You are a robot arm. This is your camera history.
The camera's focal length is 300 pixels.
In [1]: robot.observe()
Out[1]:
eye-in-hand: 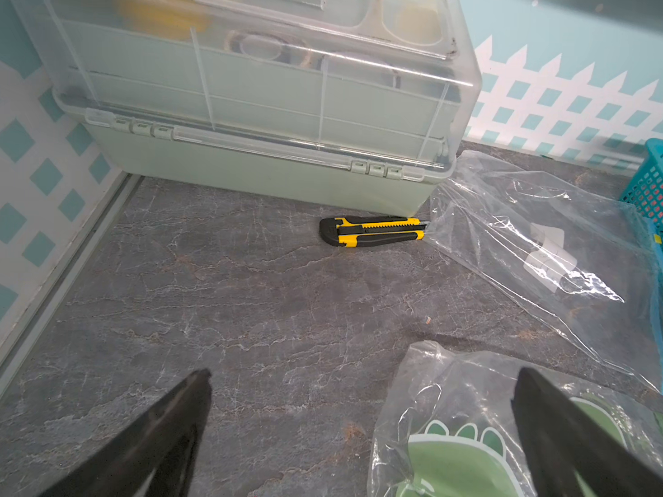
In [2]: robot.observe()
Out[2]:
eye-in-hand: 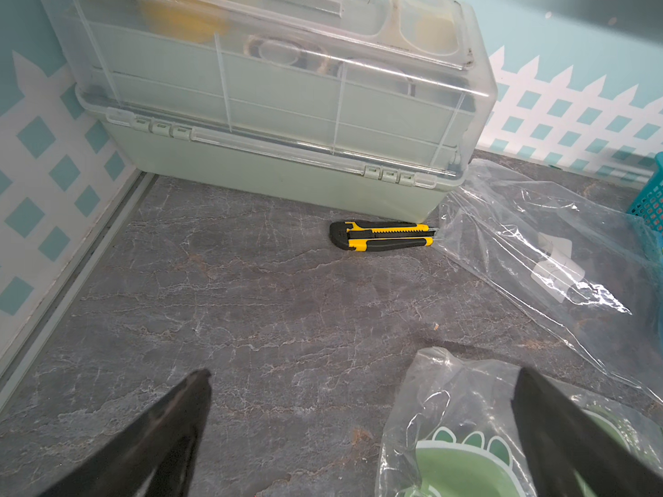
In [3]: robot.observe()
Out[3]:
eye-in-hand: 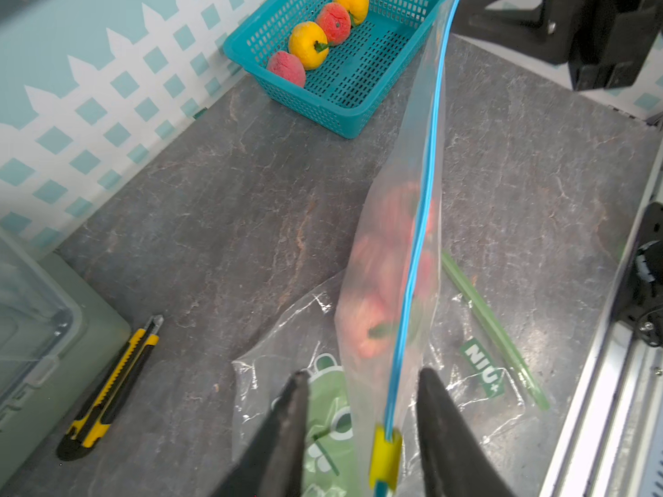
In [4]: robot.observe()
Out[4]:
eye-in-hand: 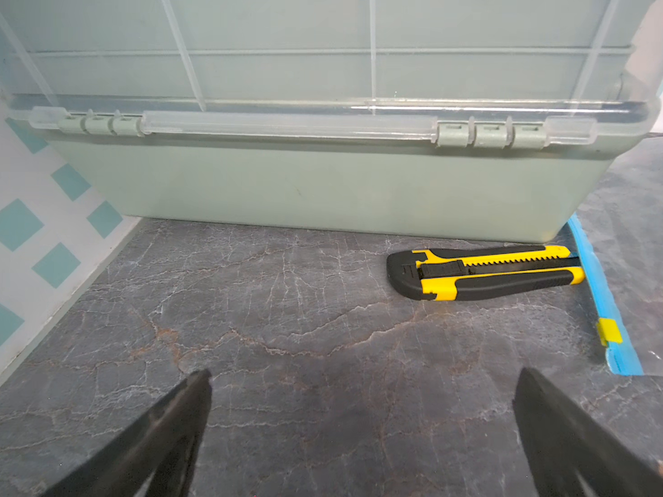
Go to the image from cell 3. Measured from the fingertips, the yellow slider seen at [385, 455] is 1.7 centimetres away.
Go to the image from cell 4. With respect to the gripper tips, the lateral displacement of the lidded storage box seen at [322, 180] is 2.6 centimetres left.
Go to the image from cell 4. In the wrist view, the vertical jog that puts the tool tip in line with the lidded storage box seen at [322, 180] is 1.5 centimetres up.
